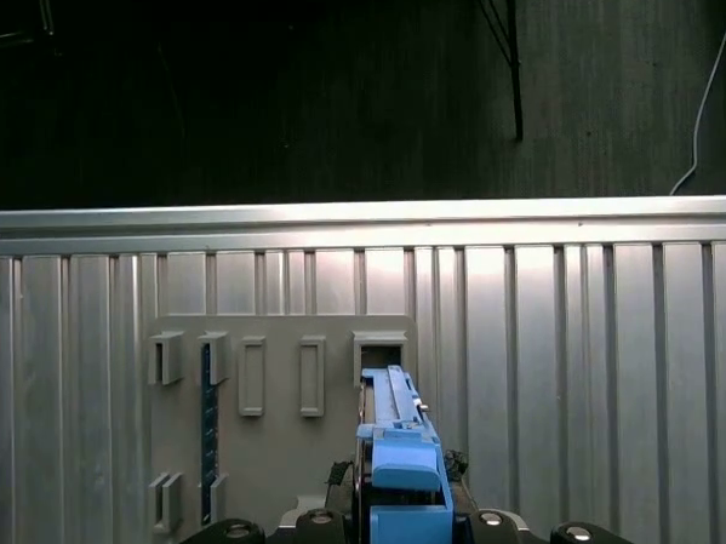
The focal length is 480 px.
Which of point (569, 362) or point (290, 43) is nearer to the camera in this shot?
point (569, 362)

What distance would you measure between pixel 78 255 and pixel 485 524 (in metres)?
0.383

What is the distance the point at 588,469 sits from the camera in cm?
37.6

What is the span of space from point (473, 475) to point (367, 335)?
14.3 centimetres

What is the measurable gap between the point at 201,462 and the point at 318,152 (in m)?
0.958

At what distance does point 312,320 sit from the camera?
371mm

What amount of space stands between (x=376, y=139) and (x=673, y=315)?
918 millimetres

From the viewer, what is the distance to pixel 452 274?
0.381m

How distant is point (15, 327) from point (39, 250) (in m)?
0.065

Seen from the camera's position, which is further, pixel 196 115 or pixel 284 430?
pixel 196 115

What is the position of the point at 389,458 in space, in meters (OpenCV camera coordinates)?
(0.007, 0.051, 0.129)

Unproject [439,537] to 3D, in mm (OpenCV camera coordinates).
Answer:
(19, 66, 118)

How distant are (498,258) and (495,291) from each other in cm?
2.6

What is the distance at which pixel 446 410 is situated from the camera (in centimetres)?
37.8

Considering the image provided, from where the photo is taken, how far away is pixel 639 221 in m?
0.381

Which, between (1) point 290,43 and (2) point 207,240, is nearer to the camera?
(2) point 207,240

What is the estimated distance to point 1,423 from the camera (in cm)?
38.1

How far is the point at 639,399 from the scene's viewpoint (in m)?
0.377

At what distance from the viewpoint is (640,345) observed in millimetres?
378

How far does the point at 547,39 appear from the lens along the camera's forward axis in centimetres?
119.0

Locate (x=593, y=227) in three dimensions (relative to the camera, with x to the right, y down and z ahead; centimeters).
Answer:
(18.4, -3.6, 38.1)
